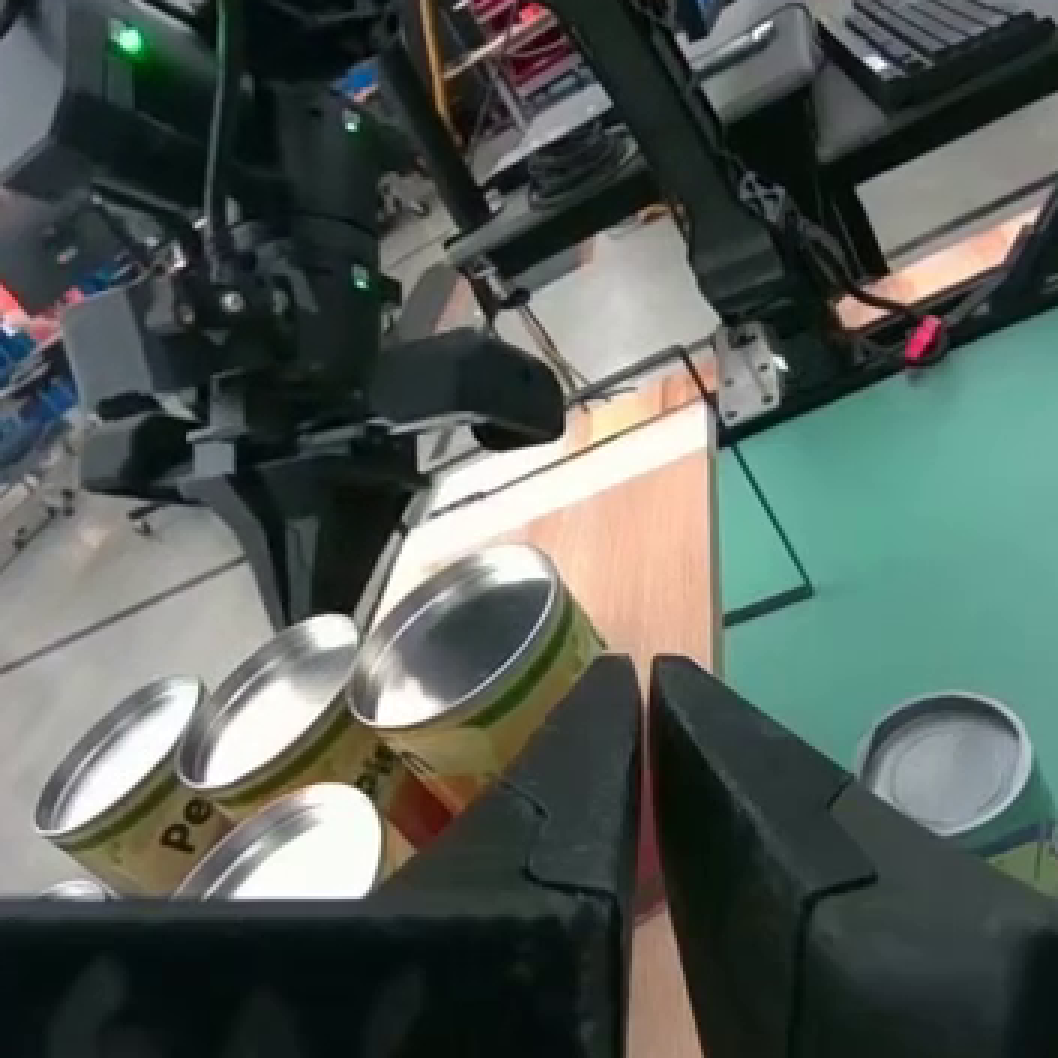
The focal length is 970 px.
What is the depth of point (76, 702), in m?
3.420
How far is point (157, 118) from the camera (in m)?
0.292
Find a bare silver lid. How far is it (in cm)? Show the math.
Pixel: (283, 687)
Edge pixels: (183, 780), (355, 626)
Span in pixels = √((355 − 183)² + (780 − 626)²) = 231 px
Real span ≈ 6.6 cm
Depth = focal length × real span ÷ span in pixels = 970 × 6.6 ÷ 231 = 27.7 cm
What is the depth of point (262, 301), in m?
0.298
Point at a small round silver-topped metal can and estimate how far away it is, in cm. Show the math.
Pixel: (481, 648)
Edge pixels: (394, 744), (558, 574)
Span in pixels = √((558 − 394)² + (744 − 574)²) = 236 px
Real span ≈ 6.1 cm
Depth = focal length × real span ÷ span in pixels = 970 × 6.1 ÷ 236 = 25.1 cm
